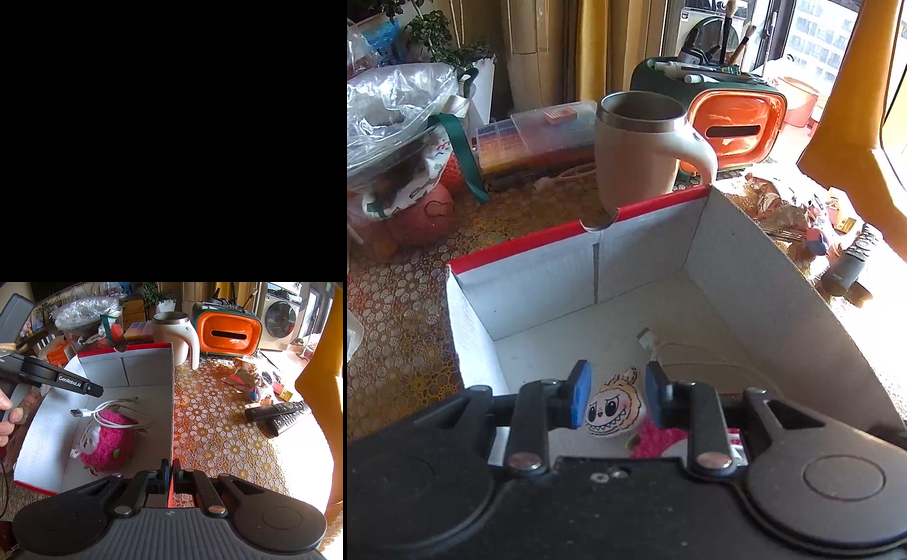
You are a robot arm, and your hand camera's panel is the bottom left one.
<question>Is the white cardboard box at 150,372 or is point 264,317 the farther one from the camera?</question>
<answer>Point 264,317.</answer>
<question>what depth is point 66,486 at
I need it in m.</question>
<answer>0.213 m.</answer>
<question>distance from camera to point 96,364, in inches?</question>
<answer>11.6 in.</answer>
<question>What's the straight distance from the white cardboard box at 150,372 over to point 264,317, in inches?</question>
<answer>62.5 in.</answer>
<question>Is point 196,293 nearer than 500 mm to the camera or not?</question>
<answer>Nope.</answer>
